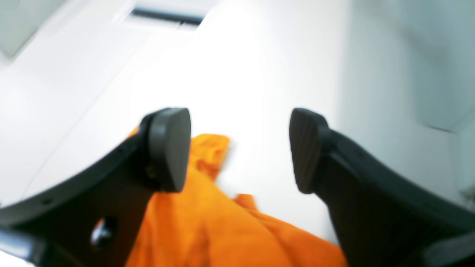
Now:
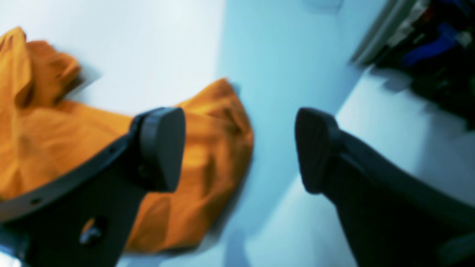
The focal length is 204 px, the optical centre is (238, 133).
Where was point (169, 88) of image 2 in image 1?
[280, 189]
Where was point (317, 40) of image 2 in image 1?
[423, 160]
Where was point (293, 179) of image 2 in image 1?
out of view
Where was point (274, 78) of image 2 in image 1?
hidden
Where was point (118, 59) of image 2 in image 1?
[232, 151]
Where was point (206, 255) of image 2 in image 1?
out of view
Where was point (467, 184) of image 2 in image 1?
out of view
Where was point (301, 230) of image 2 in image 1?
out of view
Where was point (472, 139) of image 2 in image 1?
out of view
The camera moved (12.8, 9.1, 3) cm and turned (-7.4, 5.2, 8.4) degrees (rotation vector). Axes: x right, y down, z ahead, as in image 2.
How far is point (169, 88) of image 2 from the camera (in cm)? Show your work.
Same point in image 1: (280, 189)
Lens distortion: small
Without the rotation = (280, 189) rotated by (7.4, -5.2, -8.4) degrees = (266, 156)
Shift in x = 266 − 169 = 97 px
Pixels from centre = 266 − 238 = 28 px
Depth = (focal length × move right − pixels from centre × move ahead) / shift = (204 × 12.8 − 28 × 3) / 97 = (2611.2 − 84) / 97 = 2527.2 / 97 = 26.1 cm
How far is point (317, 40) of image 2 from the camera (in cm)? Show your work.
Same point in image 1: (423, 160)
Lens distortion: small
Without the rotation = (423, 160) rotated by (7.4, -5.2, -8.4) degrees = (392, 109)
Shift in x = 392 − 317 = 75 px
Pixels from centre = 392 − 238 = 154 px
Depth = (focal length × move right − pixels from centre × move ahead) / shift = (204 × 12.8 − 154 × 3) / 75 = (2611.2 − 462) / 75 = 2149.2 / 75 = 28.7 cm
